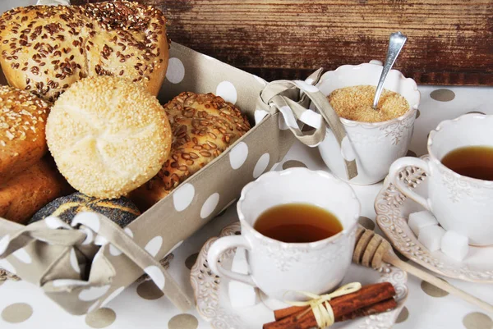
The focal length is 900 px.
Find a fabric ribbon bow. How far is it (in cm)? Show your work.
Pixel: (303, 114)
Endpoints: (269, 83), (357, 167)
Apparent span = sqrt((357 - 269)**2 + (167 - 83)**2) = 122 px
Real span ~ 9.7 cm
Distance from the camera = focal length * real span / apparent span = 900 * 9.7 / 122 = 71.6 cm
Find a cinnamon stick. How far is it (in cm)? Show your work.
Pixel: (361, 311)
Endpoints: (277, 320), (396, 306)
Apparent span = sqrt((396 - 277)**2 + (320 - 306)**2) = 120 px
Real span ~ 8.3 cm
Distance from the camera = focal length * real span / apparent span = 900 * 8.3 / 120 = 62.3 cm
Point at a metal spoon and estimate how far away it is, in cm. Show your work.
Pixel: (389, 61)
Endpoints: (373, 108), (399, 32)
Apparent span = sqrt((399 - 373)**2 + (108 - 32)**2) = 80 px
Real span ~ 6.9 cm
Distance from the camera = focal length * real span / apparent span = 900 * 6.9 / 80 = 77.6 cm
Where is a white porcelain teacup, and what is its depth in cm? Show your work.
Pixel: (292, 257)
Endpoints: (241, 281), (347, 185)
Apparent span = sqrt((347 - 241)**2 + (281 - 185)**2) = 143 px
Real span ~ 10.0 cm
Distance from the camera = focal length * real span / apparent span = 900 * 10.0 / 143 = 62.9 cm
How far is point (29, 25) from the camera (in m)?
0.730
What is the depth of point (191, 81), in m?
0.815
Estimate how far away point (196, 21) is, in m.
0.856
